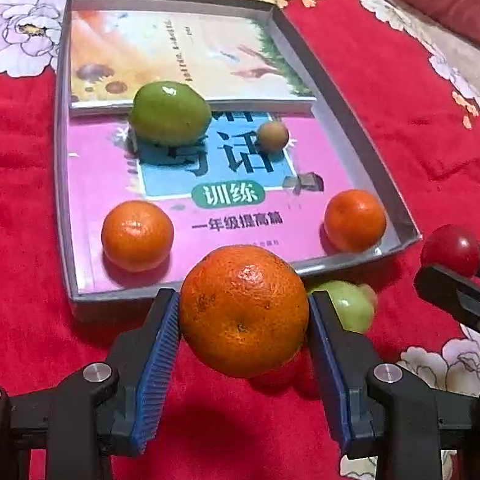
[request] Knock the large orange at (355, 221) into the green fruit at (167, 115): which way does the green fruit at (167, 115) go on camera, left or right?
[reply] left
[request] Suppose a robot drags the large orange at (355, 221) a little to the left. Relative to the image, is that away from the centre or toward the centre?
[reply] toward the centre
[request] If the photo were flipped vertically, which side would the green fruit at (167, 115) be on, left or right?
[reply] left
